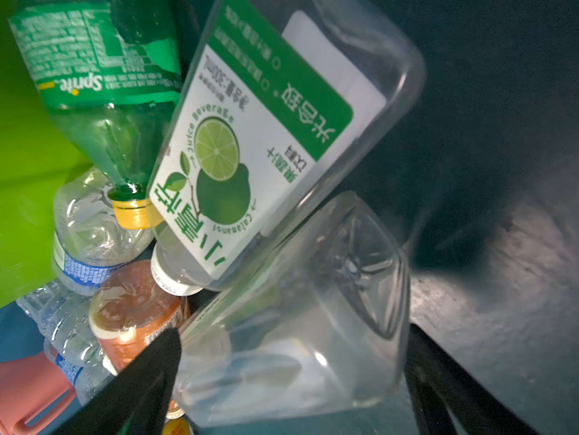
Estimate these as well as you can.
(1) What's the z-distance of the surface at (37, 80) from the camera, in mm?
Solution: Its depth is about 94 mm.
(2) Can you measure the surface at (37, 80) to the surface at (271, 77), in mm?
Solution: It's about 103 mm.
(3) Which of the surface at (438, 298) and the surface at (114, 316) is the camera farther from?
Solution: It's the surface at (114, 316).
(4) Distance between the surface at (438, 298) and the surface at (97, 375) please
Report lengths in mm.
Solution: Somewhere around 333 mm.
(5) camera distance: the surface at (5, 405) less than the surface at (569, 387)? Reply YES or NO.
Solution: NO
